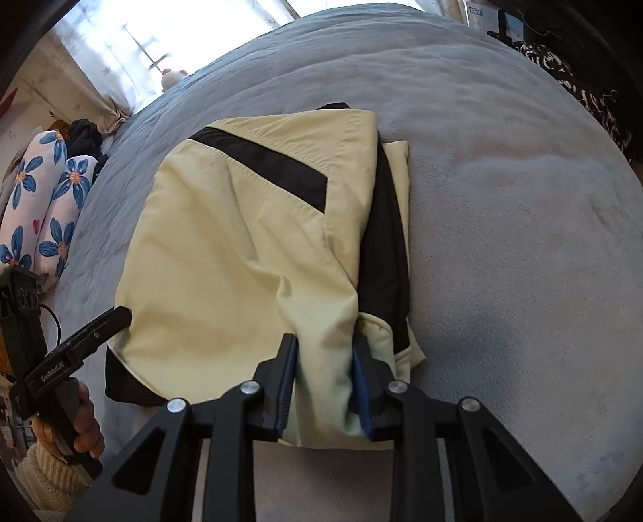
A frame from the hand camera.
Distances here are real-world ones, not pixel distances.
The segment joining the spot at <271, 411> and the spot at <112, 265> has a length of 42.4 centimeters.
From where the picture was taken, the spot at <271, 411> is about 6.9 centimeters away.
The extra depth of the spot at <410, 149> over the spot at <441, 410> is 13.4 centimeters.
The real-world distance between the spot at <175, 173> and the spot at <285, 96> is approximately 23.5 centimeters.
The distance from the camera to the spot at <112, 265> exceeds that to the spot at <355, 264> by 17.9 centimeters.
Looking through the camera, the spot at <285, 96> is about 31.3 centimeters away.
Seen from the camera, the spot at <175, 173> lies at a depth of 19.8 centimeters.
